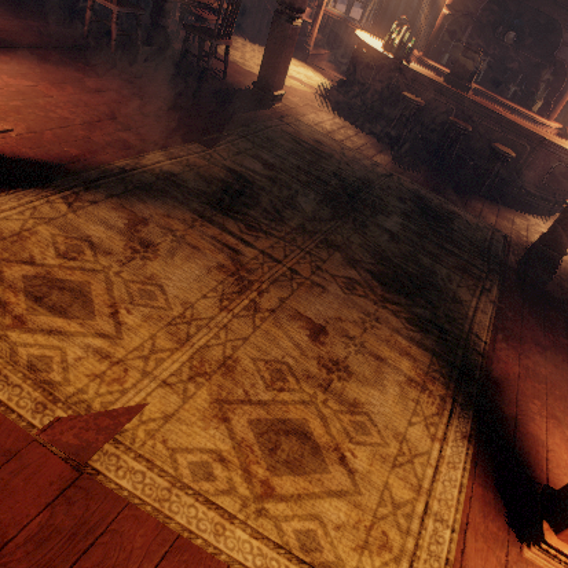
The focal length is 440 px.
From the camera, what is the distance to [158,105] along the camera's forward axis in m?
5.31

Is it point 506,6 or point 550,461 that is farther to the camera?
point 506,6

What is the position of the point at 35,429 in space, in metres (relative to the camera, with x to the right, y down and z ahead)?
(-1.08, 0.64, 1.93)

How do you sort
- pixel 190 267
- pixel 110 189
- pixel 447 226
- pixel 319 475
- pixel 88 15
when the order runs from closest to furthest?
pixel 319 475
pixel 190 267
pixel 110 189
pixel 447 226
pixel 88 15

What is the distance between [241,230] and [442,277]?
6.56 ft

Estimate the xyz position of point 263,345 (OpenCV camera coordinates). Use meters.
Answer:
(-0.12, 0.40, 2.75)

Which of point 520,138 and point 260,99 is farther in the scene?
point 520,138

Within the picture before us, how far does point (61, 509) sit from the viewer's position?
172cm

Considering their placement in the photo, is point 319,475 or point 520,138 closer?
point 319,475

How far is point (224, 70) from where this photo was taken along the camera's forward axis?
681 centimetres

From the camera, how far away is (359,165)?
19.4 feet

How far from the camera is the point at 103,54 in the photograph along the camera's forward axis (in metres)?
5.99

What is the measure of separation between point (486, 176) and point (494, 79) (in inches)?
150

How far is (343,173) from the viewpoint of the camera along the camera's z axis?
5487 millimetres

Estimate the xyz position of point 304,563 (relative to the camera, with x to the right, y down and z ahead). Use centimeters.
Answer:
(9, 122, 179)

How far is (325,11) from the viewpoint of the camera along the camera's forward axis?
10431mm

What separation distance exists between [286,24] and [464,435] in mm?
5586

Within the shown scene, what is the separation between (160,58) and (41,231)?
15.2 feet

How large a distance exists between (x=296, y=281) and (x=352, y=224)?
4.49 ft

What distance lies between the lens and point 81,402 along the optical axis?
210 cm

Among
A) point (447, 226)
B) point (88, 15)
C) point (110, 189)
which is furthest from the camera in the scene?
point (88, 15)

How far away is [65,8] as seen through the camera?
6894 millimetres

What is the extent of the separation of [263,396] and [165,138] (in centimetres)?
325
